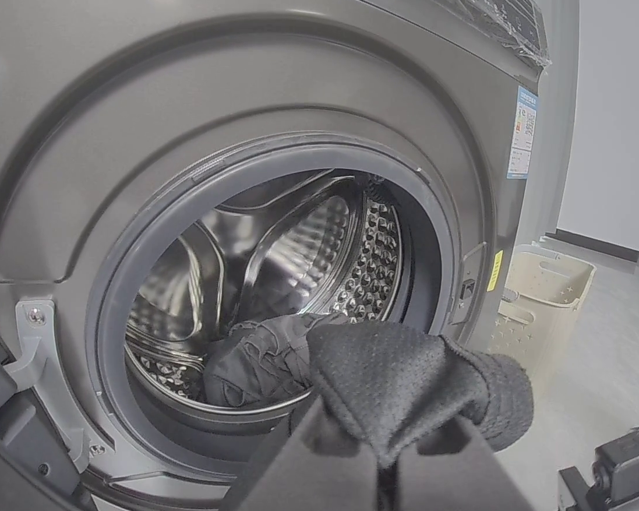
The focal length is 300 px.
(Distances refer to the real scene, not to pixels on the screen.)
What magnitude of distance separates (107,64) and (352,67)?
14.4 cm

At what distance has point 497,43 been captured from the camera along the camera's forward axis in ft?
0.70

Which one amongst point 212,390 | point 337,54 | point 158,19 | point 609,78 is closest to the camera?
point 158,19

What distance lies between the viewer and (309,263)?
59.8cm

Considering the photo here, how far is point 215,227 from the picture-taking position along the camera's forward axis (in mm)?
453

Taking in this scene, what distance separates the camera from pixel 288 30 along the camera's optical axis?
144 millimetres

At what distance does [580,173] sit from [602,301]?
1.20 m

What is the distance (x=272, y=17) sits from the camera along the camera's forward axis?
0.13m

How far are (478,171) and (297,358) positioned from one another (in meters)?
0.32

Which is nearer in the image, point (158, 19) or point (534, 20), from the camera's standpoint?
point (158, 19)

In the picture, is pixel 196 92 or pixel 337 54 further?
pixel 337 54

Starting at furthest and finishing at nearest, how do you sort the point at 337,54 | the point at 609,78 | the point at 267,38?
the point at 609,78
the point at 337,54
the point at 267,38

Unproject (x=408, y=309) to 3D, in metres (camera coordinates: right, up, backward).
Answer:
(0.106, -0.069, -0.363)

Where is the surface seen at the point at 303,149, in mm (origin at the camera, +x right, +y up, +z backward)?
(-11, 63, -177)

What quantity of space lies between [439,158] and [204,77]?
20.0cm

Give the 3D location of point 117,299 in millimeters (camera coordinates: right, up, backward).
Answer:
(-113, -29, -162)

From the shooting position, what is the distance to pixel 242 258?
0.50m

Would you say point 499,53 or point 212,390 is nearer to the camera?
point 499,53

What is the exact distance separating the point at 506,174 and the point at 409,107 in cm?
17.7

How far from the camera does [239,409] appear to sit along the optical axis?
349 millimetres

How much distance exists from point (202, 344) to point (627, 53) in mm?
2843

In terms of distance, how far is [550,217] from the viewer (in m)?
1.86

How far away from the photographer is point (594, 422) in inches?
22.48
